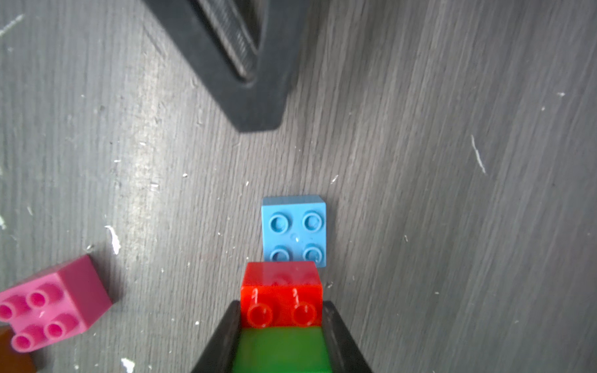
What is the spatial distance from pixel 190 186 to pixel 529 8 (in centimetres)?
20.5

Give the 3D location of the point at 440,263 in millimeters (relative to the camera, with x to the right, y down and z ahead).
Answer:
(88, 45, 142)

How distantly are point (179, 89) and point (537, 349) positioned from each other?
27.6 cm

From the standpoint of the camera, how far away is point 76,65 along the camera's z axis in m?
0.104

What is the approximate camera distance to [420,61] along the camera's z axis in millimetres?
122

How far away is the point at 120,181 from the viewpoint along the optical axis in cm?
11.4

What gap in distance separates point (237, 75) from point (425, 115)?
10.7 cm

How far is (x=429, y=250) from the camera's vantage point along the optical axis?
0.139m

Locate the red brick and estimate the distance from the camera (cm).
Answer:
[281,277], 8.9 cm

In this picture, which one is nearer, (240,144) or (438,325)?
(240,144)

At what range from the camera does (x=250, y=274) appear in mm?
91

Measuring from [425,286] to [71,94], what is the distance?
222 mm

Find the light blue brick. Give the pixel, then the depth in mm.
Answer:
(293, 228), 108 mm

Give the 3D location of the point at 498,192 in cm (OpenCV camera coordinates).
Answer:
(12.0, 0.3, 13.9)

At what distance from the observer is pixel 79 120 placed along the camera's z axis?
0.108 metres

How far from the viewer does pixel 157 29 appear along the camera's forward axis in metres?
0.105

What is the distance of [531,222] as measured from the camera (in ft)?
0.473

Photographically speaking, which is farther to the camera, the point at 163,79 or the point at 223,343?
the point at 163,79

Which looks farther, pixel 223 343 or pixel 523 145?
pixel 523 145

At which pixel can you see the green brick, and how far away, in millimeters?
(282, 353), 74 millimeters
